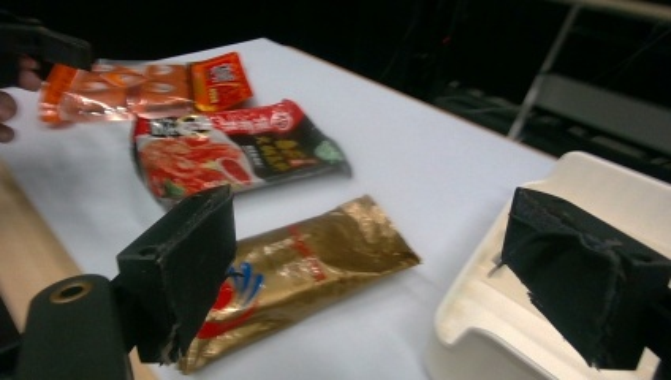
tray pixel: (505,315)
more distant of the point at (581,184) / the point at (265,56): The point at (265,56).
the gold packet at pixel (301,268) z-depth: 0.256m.
